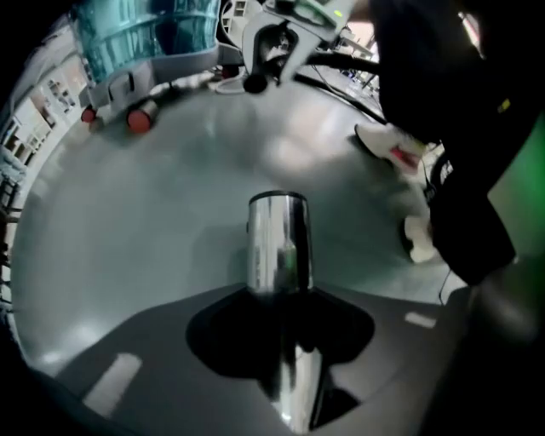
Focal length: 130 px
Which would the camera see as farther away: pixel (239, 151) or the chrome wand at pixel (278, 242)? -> Pixel (239, 151)
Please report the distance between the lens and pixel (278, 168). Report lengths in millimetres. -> Around 160 millimetres
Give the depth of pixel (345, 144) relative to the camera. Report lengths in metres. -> Around 0.24 metres
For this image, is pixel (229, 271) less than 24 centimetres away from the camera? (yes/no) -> Yes
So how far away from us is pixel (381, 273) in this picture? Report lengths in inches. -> Around 6 inches
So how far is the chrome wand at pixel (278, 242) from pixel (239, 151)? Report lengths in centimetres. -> Around 13 centimetres
